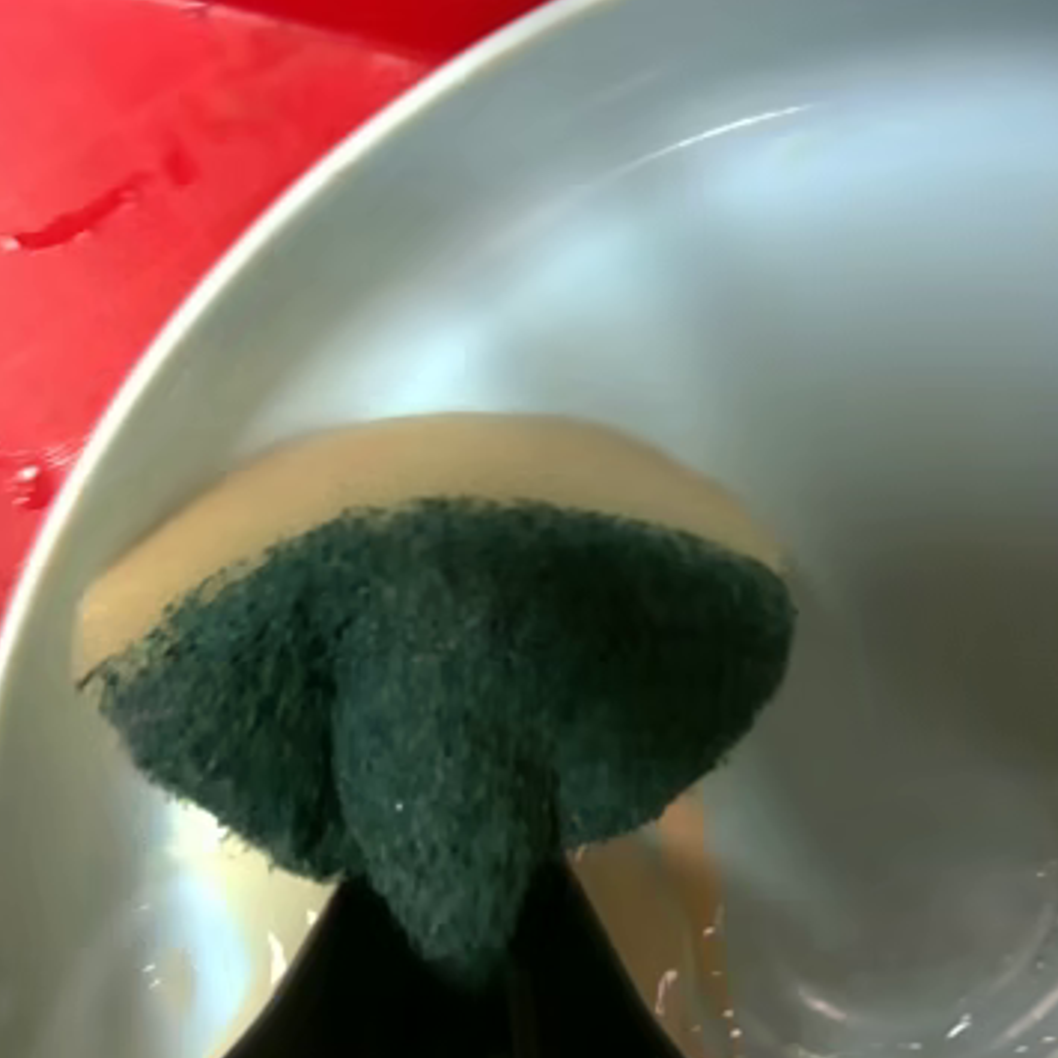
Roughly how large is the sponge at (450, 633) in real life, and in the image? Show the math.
Actual size ≈ 4.9 cm
Endpoints: (236, 834), (645, 451)
Apparent size = √((645 − 236)² + (834 − 451)²) = 560 px
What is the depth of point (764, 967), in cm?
10.4
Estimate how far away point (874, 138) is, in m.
0.087
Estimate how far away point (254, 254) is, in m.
0.082
